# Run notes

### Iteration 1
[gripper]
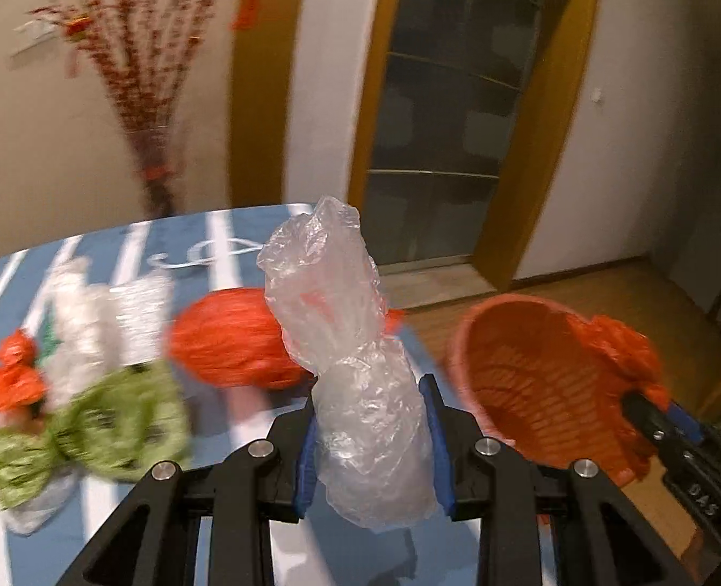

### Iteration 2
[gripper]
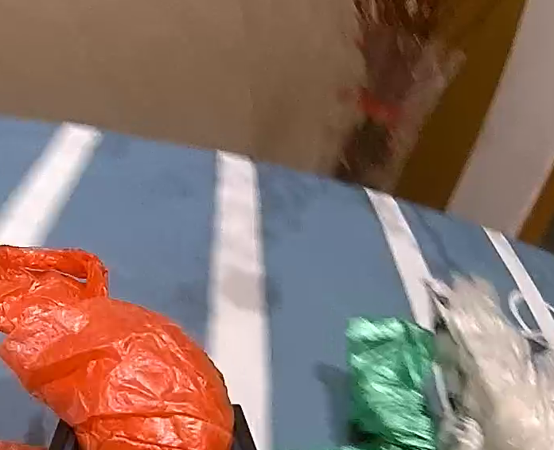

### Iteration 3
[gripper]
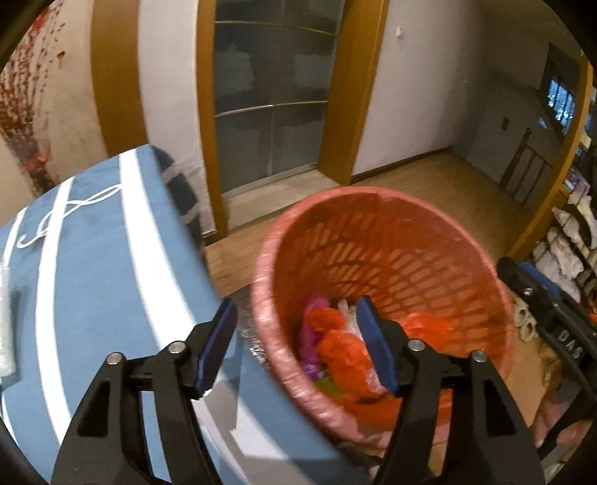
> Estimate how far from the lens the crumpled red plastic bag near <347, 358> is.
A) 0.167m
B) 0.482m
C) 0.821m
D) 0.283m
D)
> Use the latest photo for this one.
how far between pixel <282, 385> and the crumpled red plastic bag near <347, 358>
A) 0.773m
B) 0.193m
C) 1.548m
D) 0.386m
B)
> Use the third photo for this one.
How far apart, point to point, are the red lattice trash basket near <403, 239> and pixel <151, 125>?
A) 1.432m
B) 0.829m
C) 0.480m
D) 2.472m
B)
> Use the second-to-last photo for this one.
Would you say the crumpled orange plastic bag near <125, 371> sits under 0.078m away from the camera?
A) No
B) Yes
A)
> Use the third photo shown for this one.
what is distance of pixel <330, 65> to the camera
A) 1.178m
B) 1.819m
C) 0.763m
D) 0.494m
A)
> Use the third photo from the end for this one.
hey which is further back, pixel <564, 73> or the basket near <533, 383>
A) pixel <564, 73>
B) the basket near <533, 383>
A)
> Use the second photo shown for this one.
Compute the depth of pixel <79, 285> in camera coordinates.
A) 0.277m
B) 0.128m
B)
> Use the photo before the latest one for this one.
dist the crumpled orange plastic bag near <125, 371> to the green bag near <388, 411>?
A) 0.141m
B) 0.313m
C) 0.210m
A)
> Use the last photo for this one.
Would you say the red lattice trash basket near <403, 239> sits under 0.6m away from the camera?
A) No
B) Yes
B)
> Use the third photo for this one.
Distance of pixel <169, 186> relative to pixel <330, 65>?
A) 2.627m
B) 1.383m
B)
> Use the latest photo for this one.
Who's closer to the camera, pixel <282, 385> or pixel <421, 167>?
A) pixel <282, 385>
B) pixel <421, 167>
A)
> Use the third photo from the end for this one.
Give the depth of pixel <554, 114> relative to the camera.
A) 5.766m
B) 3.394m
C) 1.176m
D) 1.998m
C)
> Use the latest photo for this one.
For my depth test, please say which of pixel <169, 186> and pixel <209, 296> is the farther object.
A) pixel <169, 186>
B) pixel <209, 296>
A)
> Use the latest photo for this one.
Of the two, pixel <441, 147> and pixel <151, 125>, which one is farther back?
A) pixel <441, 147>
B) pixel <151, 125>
A)
